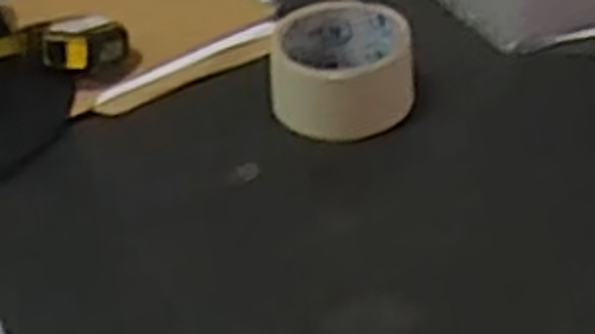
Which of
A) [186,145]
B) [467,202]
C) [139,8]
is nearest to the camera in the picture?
[467,202]

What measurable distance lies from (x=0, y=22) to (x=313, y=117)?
0.24 meters

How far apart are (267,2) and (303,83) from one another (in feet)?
0.50

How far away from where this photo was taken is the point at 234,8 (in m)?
0.79

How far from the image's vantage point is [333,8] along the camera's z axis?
712 mm

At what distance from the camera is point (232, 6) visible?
796mm

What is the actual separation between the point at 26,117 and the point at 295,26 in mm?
180

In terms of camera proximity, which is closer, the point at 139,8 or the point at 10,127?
the point at 10,127

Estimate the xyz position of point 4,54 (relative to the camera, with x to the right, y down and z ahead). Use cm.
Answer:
(-18.9, -7.3, 71.6)

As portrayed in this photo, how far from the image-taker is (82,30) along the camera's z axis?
0.71m

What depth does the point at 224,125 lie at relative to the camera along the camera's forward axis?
691 mm

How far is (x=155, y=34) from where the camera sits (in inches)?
30.80

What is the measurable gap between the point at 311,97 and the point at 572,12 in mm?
182

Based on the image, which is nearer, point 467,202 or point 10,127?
point 467,202

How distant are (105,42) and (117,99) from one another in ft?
0.14

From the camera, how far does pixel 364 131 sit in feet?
2.21

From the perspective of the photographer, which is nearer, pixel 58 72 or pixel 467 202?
pixel 467 202

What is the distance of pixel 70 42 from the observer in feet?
2.31

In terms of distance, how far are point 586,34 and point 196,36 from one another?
0.867 feet

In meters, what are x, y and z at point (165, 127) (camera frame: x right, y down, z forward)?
(-0.083, -0.025, 0.695)

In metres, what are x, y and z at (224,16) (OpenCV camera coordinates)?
(-0.052, -0.107, 0.789)

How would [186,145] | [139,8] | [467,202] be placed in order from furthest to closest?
[139,8]
[186,145]
[467,202]

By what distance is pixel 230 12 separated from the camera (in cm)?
79.2
